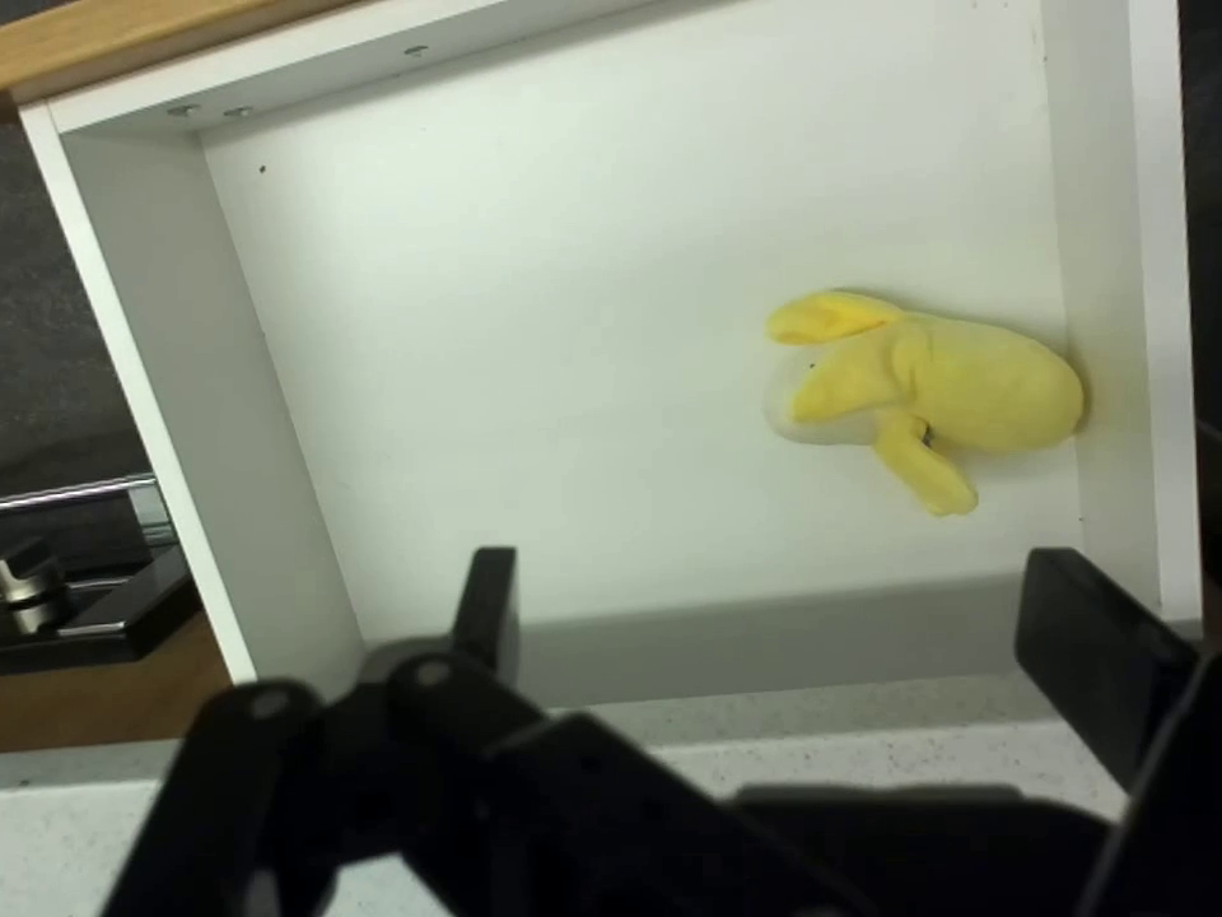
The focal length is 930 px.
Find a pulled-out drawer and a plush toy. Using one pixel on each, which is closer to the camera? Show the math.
Pulled-out drawer: at (530, 319), depth ≈ 44.1 cm
Plush toy: at (987, 385), depth ≈ 36.5 cm
Depths: 36.5 < 44.1
Closer: plush toy
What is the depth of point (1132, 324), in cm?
31.3
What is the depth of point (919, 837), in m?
0.090
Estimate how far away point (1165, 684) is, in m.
0.122
